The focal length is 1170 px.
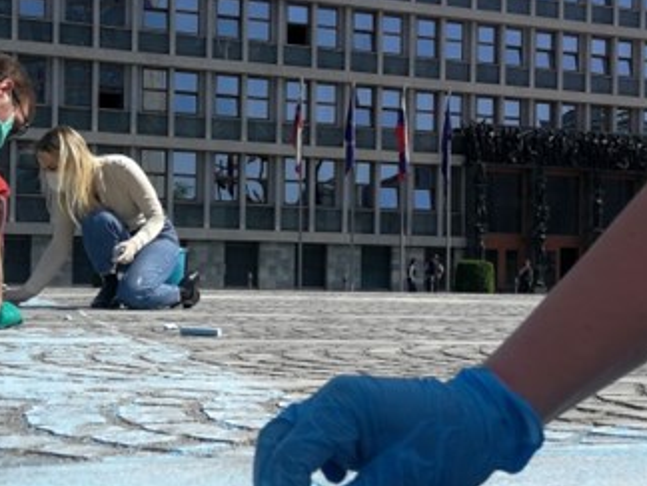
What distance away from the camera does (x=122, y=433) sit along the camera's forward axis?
8.64ft

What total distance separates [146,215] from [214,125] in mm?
32400

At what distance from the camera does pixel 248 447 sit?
249 cm

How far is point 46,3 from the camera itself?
3924cm

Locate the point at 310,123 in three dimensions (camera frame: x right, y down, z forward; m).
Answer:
(-0.47, -4.34, 42.32)

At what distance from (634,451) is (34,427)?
1.32 m

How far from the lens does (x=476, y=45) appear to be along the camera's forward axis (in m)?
44.9

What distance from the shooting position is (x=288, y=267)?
136ft

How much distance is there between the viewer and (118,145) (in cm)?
4031

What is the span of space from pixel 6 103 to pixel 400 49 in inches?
1551

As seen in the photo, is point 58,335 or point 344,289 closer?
point 58,335

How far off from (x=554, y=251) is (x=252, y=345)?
41.2 meters

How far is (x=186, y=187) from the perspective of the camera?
40.8 meters

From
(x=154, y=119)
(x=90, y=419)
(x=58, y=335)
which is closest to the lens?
(x=90, y=419)

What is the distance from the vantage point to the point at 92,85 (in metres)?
39.8

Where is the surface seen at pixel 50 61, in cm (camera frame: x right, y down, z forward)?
(-909, -607, 3920)

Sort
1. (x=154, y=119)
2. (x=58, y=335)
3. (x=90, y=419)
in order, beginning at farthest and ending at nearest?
(x=154, y=119), (x=58, y=335), (x=90, y=419)

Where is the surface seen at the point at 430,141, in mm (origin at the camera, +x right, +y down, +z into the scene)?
(4039, -3850, 44115)

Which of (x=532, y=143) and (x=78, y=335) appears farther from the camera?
(x=532, y=143)

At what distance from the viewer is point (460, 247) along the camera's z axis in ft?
144

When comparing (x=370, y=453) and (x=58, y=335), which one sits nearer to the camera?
(x=370, y=453)

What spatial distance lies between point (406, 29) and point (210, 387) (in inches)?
1633

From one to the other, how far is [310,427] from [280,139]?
40.7 metres
